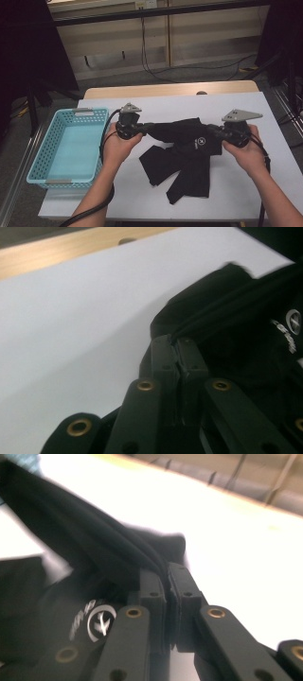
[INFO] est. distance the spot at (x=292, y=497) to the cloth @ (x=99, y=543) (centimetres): 149.8
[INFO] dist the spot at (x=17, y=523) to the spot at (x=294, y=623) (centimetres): 38.6
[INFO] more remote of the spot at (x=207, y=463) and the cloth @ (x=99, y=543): spot at (x=207, y=463)
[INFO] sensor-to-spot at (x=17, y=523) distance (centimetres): 30.9
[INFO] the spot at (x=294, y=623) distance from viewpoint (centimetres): 21.4
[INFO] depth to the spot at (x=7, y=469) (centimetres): 16.7
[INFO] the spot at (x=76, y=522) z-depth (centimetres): 16.9
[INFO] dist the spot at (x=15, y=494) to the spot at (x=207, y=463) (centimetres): 145.6
